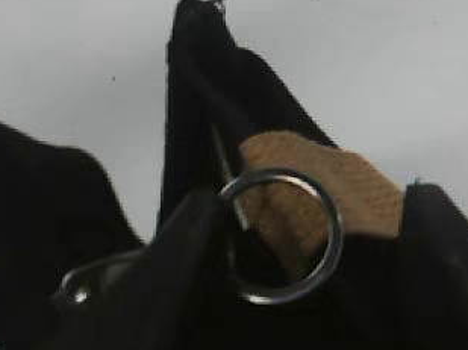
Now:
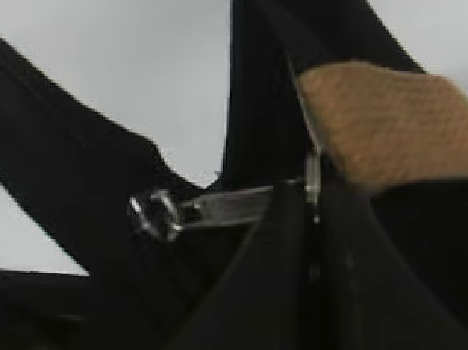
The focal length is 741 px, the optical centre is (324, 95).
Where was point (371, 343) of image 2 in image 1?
on the gripper
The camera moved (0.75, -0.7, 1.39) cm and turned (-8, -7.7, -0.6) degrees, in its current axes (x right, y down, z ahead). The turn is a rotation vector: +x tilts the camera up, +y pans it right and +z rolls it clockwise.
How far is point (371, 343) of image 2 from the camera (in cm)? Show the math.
Same point in image 1: it moves with the camera, so can't triangulate
Depth by eye ~ 7.6 cm
